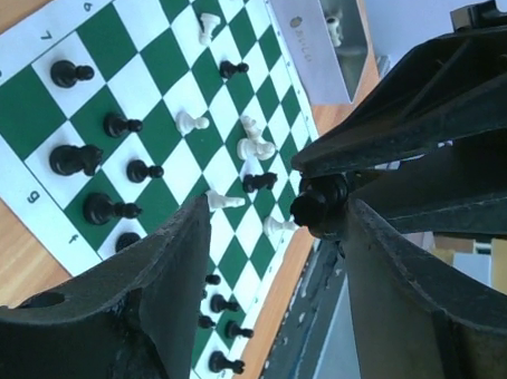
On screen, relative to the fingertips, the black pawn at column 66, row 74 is higher.
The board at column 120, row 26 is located 0.214 m from the end effector's fingertips.
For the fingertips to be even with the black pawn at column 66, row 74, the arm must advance 0.119 m.
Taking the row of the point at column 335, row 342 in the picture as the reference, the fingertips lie above it.
